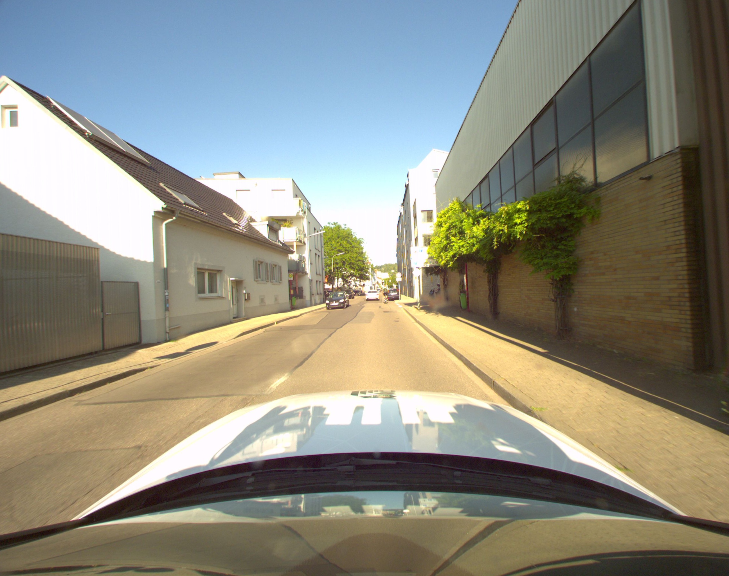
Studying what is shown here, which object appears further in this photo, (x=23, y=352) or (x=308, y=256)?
(x=308, y=256)

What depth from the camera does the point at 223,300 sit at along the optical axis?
1325 cm

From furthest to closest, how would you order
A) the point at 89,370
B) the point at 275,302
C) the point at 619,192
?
the point at 275,302
the point at 89,370
the point at 619,192

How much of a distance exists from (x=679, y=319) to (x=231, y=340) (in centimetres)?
1160

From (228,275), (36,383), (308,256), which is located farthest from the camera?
(308,256)

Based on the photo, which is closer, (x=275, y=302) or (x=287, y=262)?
(x=275, y=302)

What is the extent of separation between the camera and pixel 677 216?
374cm

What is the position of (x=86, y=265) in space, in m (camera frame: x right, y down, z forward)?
(-7.81, -0.57, 7.52)

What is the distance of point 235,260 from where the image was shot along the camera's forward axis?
14.4 m

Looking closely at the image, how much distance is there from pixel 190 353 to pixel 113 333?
2292 millimetres

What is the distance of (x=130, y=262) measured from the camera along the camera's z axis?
9212 millimetres

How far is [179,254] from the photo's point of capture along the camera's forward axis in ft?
34.3

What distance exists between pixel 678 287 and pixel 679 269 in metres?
0.26

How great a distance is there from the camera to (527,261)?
6521 millimetres

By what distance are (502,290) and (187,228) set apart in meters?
12.3

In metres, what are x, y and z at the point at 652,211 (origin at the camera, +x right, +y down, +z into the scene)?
(4.24, -1.11, 4.08)

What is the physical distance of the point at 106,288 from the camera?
8066mm

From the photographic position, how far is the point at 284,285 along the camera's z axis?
68.8 feet

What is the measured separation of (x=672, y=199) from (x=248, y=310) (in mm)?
16186

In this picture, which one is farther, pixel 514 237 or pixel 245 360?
pixel 245 360

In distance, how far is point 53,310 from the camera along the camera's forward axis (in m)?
6.61

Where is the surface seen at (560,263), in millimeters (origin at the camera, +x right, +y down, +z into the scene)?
(4055, -482, 5797)

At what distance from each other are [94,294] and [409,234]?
3230cm
